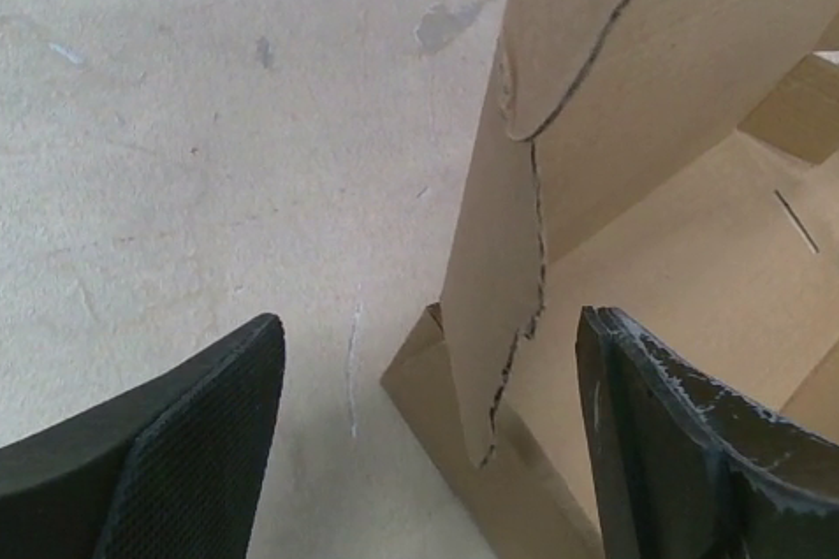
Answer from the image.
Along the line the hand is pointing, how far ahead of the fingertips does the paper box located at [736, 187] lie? 4.6 in
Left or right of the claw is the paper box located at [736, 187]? right
